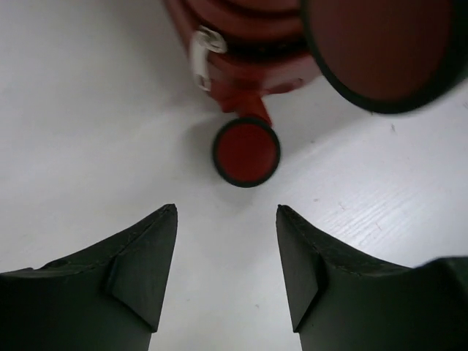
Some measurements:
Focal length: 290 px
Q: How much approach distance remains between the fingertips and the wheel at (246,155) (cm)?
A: 7.0
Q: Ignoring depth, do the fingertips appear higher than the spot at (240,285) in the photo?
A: yes
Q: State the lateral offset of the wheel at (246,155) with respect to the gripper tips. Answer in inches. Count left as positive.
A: -0.5
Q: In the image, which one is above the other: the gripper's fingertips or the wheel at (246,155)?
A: the wheel at (246,155)
